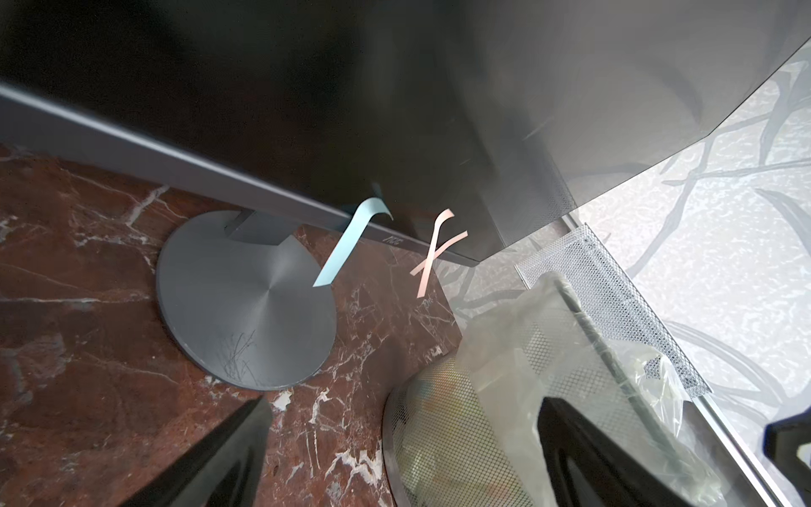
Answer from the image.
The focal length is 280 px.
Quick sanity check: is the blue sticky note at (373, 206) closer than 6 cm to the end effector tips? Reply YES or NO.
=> NO
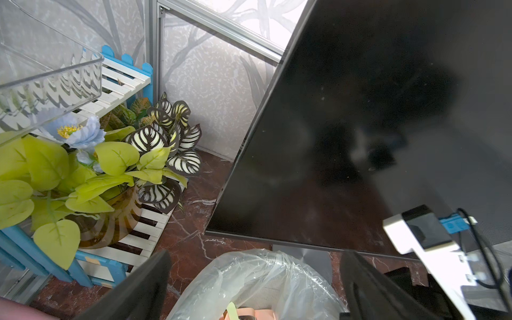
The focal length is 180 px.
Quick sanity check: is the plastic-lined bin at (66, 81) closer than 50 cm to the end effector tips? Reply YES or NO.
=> YES
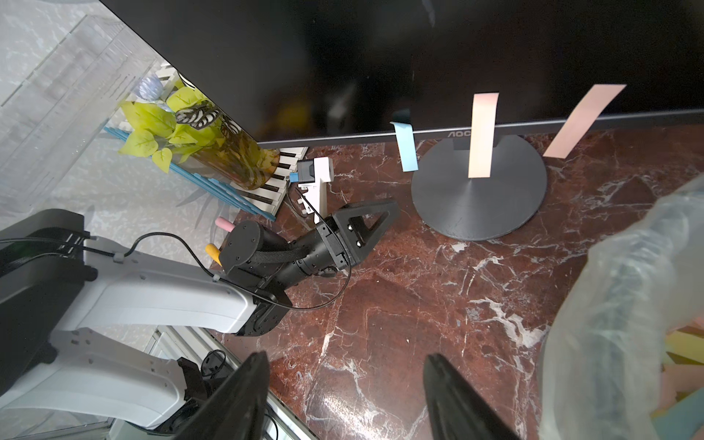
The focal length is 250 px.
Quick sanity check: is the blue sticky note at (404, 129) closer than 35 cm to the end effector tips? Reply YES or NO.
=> YES
